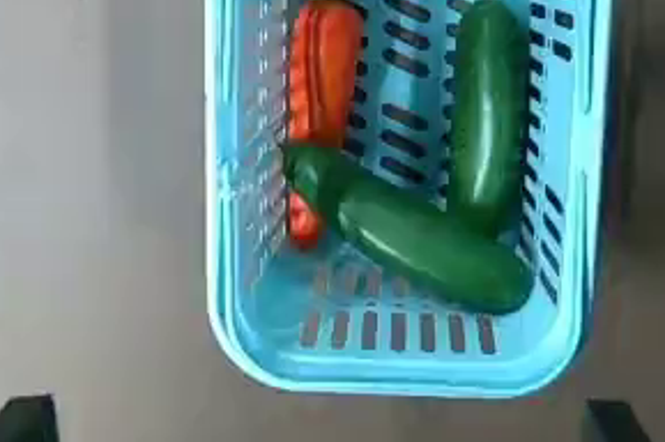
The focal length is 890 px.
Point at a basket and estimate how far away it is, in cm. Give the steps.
Position in the image: (240, 302)
Endpoints: (205, 125), (610, 125)
Apparent span = 610 − 205 = 405 px
Real span ≈ 20.0 cm
Depth = focal length × real span ÷ apparent span = 890 × 20.0 ÷ 405 = 44.0 cm
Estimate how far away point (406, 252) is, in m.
0.521
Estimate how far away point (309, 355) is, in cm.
47.9
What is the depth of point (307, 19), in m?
0.546
